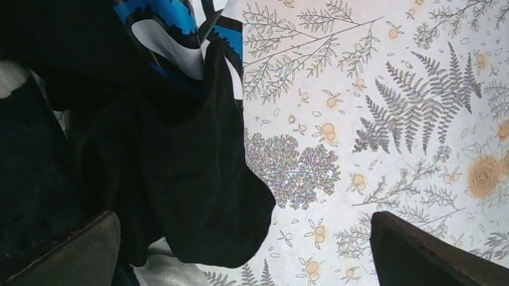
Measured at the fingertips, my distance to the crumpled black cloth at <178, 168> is 10.5 centimeters.
